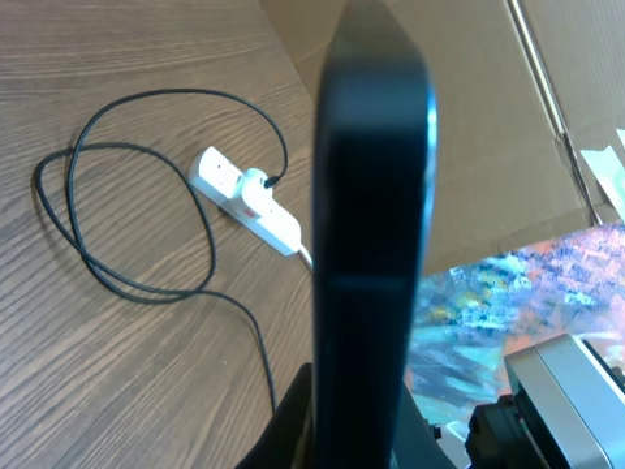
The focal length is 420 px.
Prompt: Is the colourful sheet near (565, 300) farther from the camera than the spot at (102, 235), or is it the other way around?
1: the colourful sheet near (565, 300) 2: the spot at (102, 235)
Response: 1

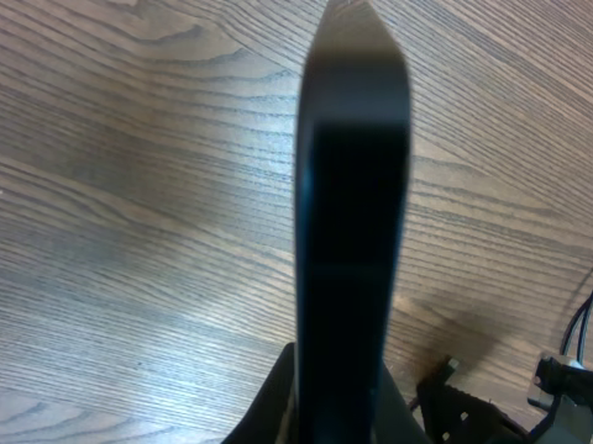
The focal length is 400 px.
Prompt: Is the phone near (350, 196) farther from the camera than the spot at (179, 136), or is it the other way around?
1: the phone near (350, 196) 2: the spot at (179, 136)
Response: 2

